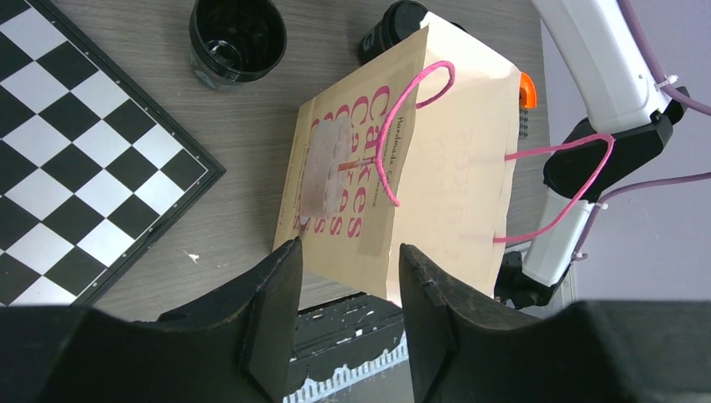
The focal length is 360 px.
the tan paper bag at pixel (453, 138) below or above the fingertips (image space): above
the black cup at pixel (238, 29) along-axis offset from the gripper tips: 12.9 in
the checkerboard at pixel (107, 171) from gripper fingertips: 13.2 in
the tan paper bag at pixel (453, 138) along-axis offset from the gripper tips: 5.5 in
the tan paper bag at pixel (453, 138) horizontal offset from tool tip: 3.1 in right
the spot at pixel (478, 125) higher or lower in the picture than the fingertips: higher
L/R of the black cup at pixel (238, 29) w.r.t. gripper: left
